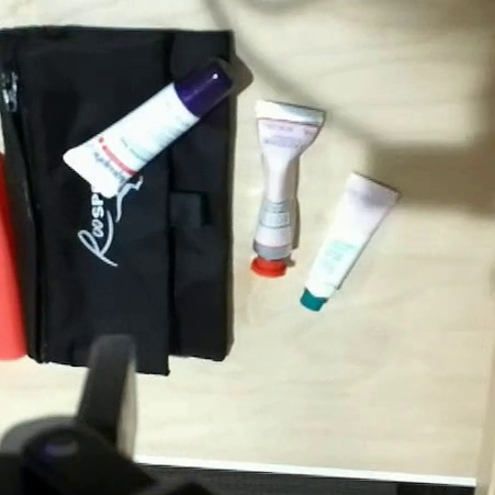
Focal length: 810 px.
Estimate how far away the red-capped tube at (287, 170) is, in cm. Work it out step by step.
Real span ≈ 7.7 cm
Opposite edges: (286, 271), (289, 105)
Span in pixels = √((289 − 286)² + (271 − 105)²) = 166 px
Distance = focal length × real span / span in pixels = 810 × 7.7 / 166 = 37.6 cm
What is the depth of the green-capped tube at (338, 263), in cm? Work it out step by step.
Real span ≈ 6.7 cm
Opposite edges: (317, 310), (376, 182)
Span in pixels = √((376 − 317)² + (310 − 182)²) = 141 px
Distance = focal length × real span / span in pixels = 810 × 6.7 / 141 = 38.5 cm
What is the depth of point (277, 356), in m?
0.419
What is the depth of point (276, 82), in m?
0.347
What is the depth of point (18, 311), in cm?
40.3
